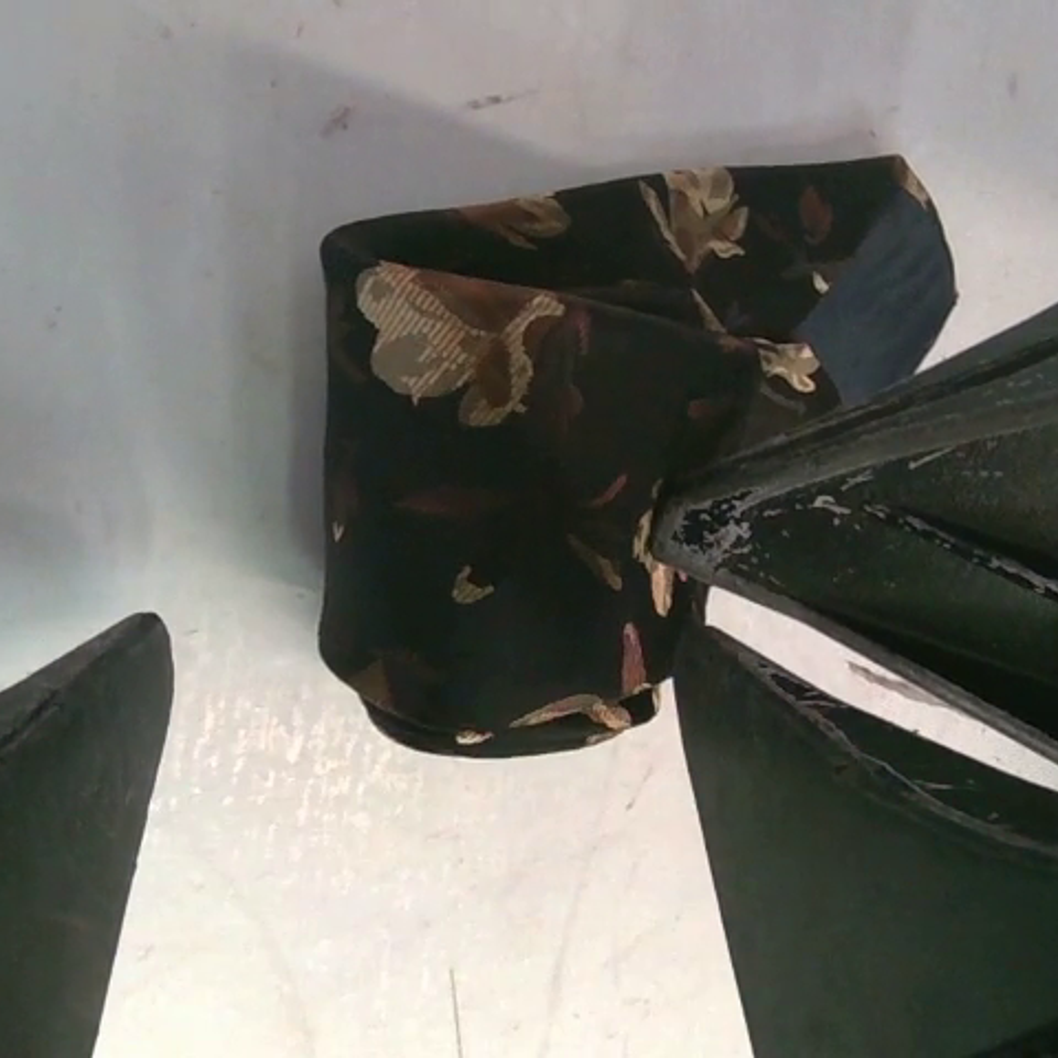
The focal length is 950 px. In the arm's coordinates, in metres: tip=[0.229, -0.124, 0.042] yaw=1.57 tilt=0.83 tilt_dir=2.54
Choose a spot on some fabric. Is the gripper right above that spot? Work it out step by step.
Fabric: pixel (600, 331)
Going straight down, the gripper lands at: (413, 643)
Offset right in the image ≈ 0.029 m
Offset up in the image ≈ 0.048 m
Image right, in the arm's axes = (cos(yaw), sin(yaw)) = (cos(1.57), sin(1.57)) = (0.001, 1.000)
Image up, in the arm's axes = (-sin(yaw), cos(yaw)) = (-1.000, 0.001)
Move = offset right × image right + offset up × image up = 0.029 × (0.001, 1.000) + 0.048 × (-1.000, 0.001) = (-0.048, 0.029) m
New position = tip + move = (0.229, -0.124) + (-0.048, 0.029) = (0.181, -0.095) m
Distance to move = √((-0.048)² + 0.029²) = 0.056 m
Lined up (within 0.02 m)? 0.056 ≥ 0.02, so no
